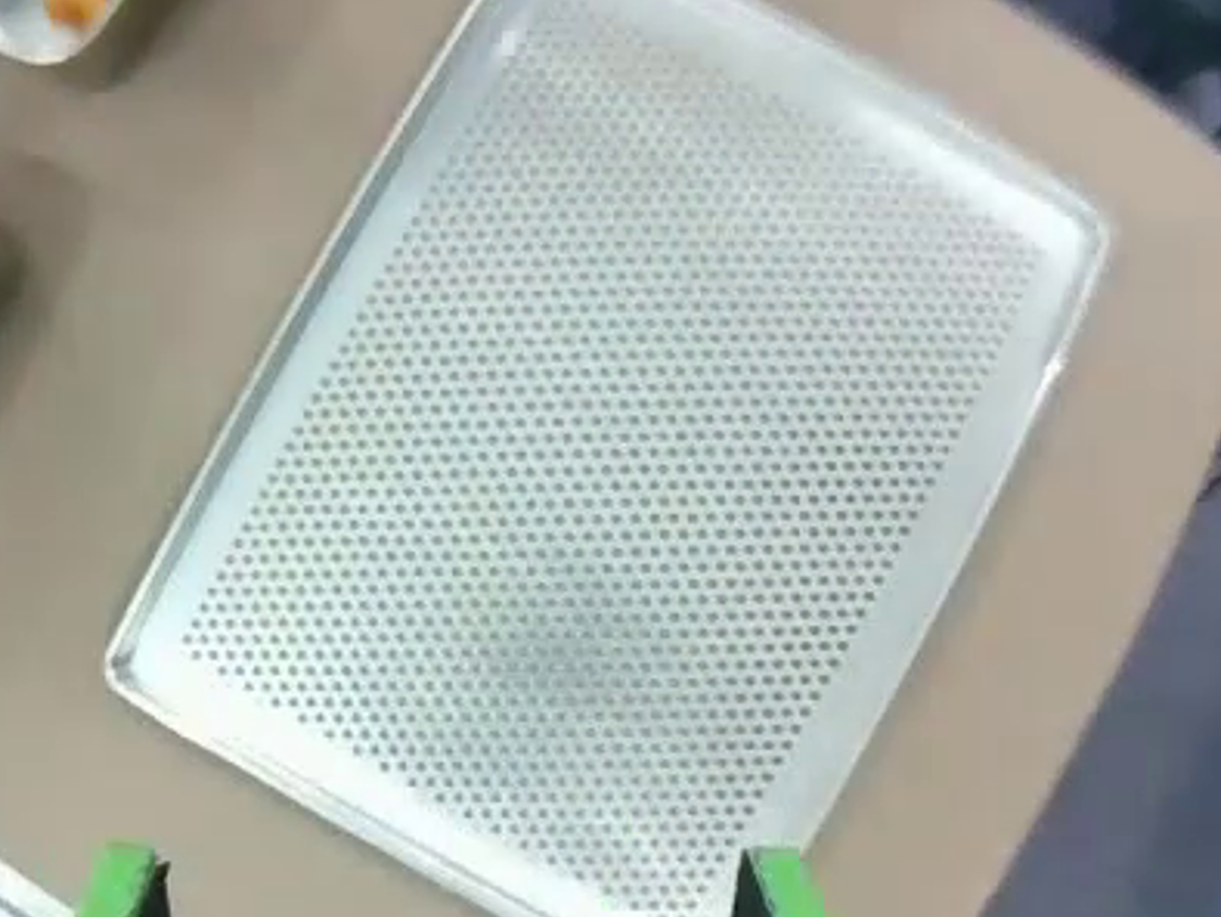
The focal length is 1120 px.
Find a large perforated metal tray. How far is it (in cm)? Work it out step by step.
Location: (553, 571)
Edges: (311, 281), (928, 625)
Size in pixels = sqrt((928 - 311)^2 + (625 - 281)^2) = 706 px
True size ≈ 30.9 cm
Distance = focal length * true size / size in pixels = 1120 * 30.9 / 706 = 49.0 cm
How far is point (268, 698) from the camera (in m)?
0.486
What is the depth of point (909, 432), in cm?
46.0
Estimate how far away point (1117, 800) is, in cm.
128.4
